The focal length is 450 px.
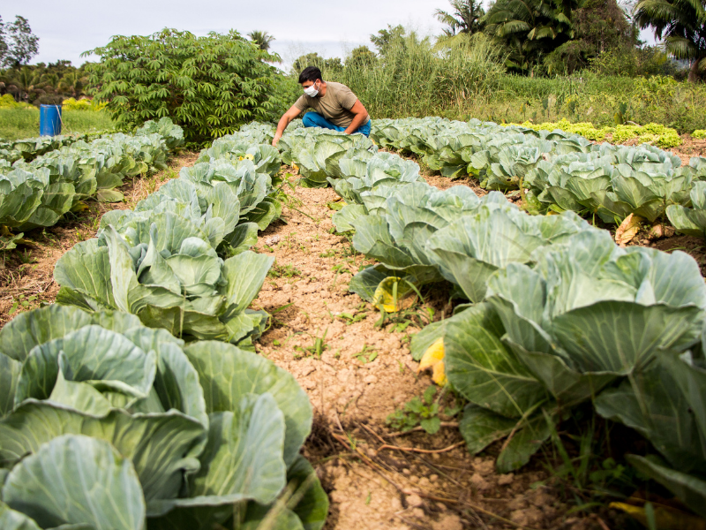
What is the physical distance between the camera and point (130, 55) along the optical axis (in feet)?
33.0

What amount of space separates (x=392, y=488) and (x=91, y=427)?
2.92ft

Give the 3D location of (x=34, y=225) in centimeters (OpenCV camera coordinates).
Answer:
(-273, -34, 383)

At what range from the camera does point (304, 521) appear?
114 cm

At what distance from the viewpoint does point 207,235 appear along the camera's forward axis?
8.27 feet

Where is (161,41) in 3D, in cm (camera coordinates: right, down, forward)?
(-446, -522, 1039)

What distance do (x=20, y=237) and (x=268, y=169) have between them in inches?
110

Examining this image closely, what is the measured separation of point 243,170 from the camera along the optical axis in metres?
3.62

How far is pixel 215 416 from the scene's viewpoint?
1.13 metres

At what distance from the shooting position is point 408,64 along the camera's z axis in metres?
13.1

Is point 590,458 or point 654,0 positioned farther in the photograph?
point 654,0

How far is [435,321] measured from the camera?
7.32 ft

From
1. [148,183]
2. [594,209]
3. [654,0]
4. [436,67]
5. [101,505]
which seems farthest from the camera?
[654,0]

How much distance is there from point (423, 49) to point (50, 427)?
14.5 metres

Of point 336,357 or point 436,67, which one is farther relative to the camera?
point 436,67

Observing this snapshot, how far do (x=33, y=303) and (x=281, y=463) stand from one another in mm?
2668

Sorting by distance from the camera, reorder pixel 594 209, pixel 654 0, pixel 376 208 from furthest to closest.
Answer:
pixel 654 0, pixel 594 209, pixel 376 208

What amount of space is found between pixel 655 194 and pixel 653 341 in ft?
7.66

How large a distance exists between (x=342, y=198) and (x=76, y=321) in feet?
10.8

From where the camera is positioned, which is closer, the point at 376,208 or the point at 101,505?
the point at 101,505

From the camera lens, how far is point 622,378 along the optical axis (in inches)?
51.1

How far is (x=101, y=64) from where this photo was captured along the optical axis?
32.6ft

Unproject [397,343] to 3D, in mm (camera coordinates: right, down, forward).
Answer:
(214, 375, 2139)
